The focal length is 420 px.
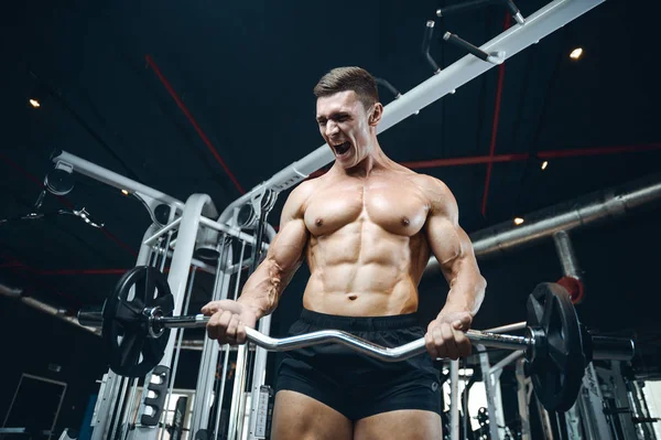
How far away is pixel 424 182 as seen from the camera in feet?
5.51

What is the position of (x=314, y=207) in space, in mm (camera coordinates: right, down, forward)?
(-63, -47, 1647)

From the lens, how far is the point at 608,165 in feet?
16.3

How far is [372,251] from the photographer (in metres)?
1.49

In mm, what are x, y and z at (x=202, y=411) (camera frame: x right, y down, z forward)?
(-925, 1382, 3035)

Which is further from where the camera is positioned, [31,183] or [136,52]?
[31,183]

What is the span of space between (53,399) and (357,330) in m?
11.4

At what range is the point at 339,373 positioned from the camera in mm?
1330

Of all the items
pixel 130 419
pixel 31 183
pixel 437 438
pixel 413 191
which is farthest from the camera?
pixel 31 183

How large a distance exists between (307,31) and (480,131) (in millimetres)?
2113

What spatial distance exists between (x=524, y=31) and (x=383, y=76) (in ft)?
4.73

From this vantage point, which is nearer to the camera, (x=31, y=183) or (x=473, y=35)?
(x=473, y=35)

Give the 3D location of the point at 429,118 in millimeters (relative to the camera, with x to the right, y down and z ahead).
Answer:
(1001, -1029, 4273)

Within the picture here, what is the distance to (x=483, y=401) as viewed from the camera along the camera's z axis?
30.8 ft

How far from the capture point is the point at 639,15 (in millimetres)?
3262

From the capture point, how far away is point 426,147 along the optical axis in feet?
15.5

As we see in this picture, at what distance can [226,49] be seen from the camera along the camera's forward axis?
3719mm

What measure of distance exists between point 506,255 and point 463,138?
167 cm

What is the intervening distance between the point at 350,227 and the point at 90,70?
3.75m

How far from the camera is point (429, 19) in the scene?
3268 millimetres

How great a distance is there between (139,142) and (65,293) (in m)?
6.72

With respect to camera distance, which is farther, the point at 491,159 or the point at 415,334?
the point at 491,159

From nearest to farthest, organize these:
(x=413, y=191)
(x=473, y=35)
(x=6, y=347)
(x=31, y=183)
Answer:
(x=413, y=191) < (x=473, y=35) < (x=31, y=183) < (x=6, y=347)
